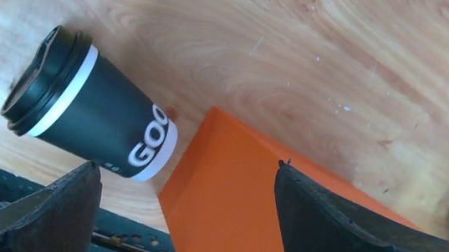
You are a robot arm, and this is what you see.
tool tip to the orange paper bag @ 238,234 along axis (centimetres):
1.1
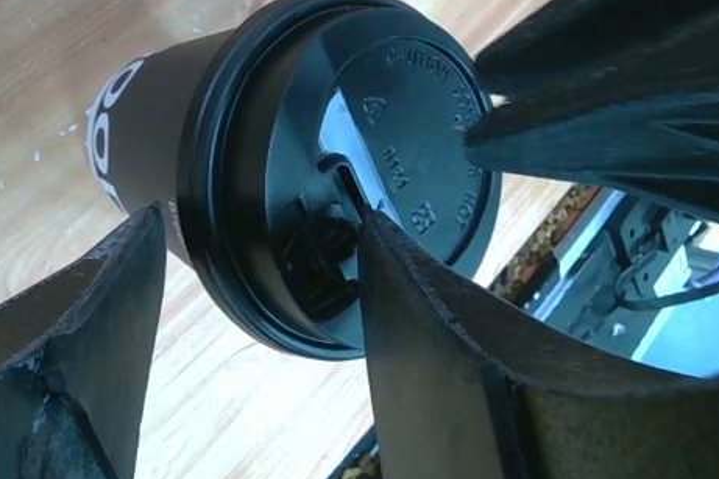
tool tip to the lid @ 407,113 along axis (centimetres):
2.7
